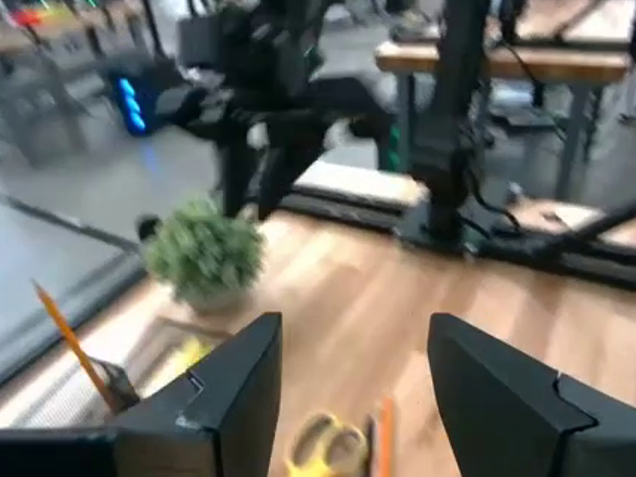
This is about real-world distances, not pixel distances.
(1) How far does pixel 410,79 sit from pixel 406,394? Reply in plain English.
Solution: Around 1.49 m, point to point.
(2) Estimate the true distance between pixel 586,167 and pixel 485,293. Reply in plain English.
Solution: I'd say 2.37 m.
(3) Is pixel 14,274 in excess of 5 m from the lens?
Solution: No.
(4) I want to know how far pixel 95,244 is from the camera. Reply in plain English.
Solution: That's 2.63 m.
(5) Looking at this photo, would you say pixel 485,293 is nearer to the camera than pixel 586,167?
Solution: Yes.
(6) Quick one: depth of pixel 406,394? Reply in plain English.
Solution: The depth is 0.51 m.
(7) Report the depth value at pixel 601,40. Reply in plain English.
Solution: 1.54 m.
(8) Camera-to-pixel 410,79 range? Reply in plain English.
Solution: I'd say 1.78 m.
